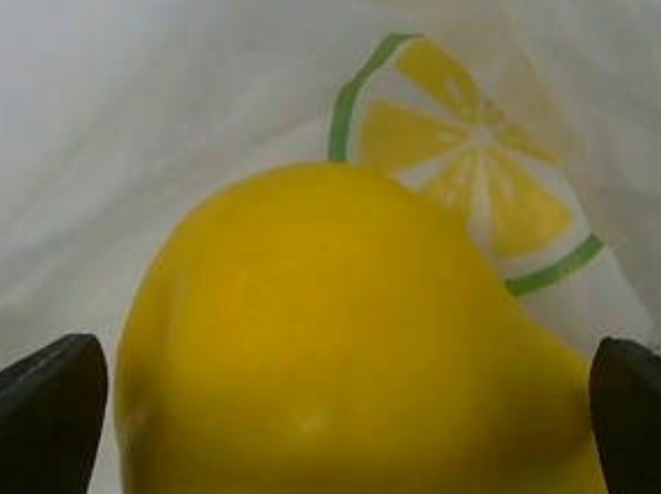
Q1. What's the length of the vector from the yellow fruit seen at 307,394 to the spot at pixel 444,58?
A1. Roughly 9.7 centimeters in a straight line.

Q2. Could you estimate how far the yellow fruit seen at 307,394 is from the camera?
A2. Close to 12.3 centimeters.

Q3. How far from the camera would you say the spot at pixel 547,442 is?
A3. 14.7 centimeters or so.

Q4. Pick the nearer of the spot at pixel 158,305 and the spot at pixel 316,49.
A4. That's the spot at pixel 158,305.

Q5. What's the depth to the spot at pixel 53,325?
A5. 20.2 centimeters from the camera.

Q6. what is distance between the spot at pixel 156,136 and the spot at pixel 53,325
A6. Best guess: 4.8 centimeters.

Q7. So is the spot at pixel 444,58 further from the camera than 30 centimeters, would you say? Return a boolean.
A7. False

